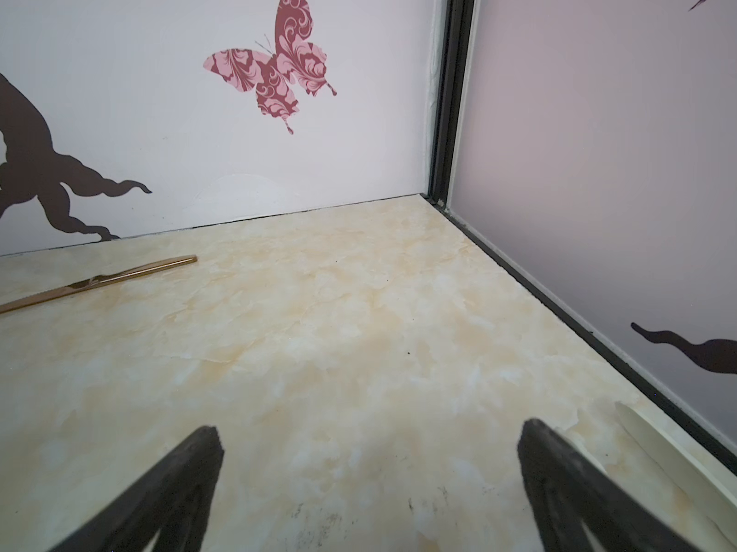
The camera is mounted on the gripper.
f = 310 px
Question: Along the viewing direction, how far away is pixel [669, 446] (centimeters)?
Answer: 19.1 cm

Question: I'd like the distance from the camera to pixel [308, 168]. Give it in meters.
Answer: 0.529 m

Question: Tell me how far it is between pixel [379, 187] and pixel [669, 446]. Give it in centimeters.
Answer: 49.6 cm

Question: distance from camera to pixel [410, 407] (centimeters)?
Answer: 24.2 cm

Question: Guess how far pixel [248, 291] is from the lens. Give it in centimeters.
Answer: 35.3 cm

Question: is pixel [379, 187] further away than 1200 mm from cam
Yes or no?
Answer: No

